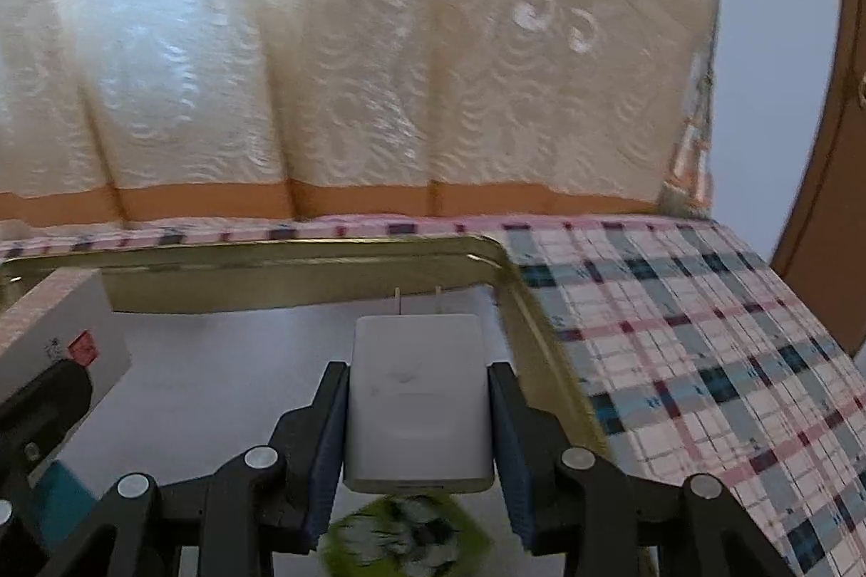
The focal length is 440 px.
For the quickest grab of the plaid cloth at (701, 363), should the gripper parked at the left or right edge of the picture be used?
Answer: Right.
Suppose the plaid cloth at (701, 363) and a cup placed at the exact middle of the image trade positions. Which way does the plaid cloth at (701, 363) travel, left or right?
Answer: Left.
